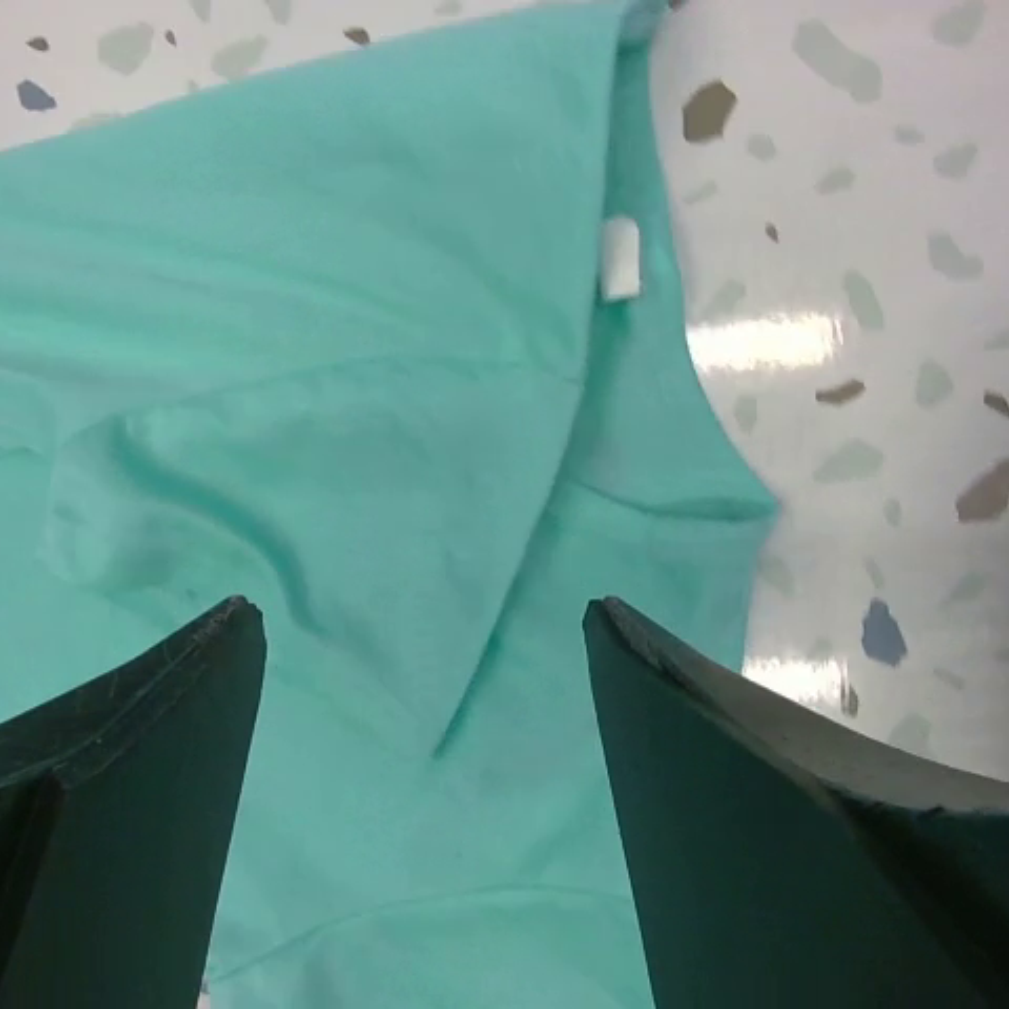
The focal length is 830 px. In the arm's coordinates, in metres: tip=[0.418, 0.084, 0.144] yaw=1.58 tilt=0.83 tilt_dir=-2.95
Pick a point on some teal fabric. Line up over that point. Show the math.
Teal fabric: at (265, 337)
Going straight down, the gripper lands at: (503, 545)
Gap right in the image ≈ -0.082 m
Gap up in the image ≈ 0.071 m
Image right, in the arm's axes = (cos(yaw), sin(yaw)) = (cos(1.58), sin(1.58)) = (-0.009, 1.000)
Image up, in the arm's axes = (-sin(yaw), cos(yaw)) = (-1.000, -0.009)
Move = gap right × image right + gap up × image up = -0.082 × (-0.009, 1.000) + 0.071 × (-1.000, -0.009) = (-0.070, -0.083) m
Goal = tip + move = (0.418, 0.084) + (-0.070, -0.083) = (0.348, 0.001) m
Distance to move = √((-0.070)² + (-0.083)²) = 0.109 m
Lined up before the move (within 0.02 m)? 0.109 ≥ 0.02, so no
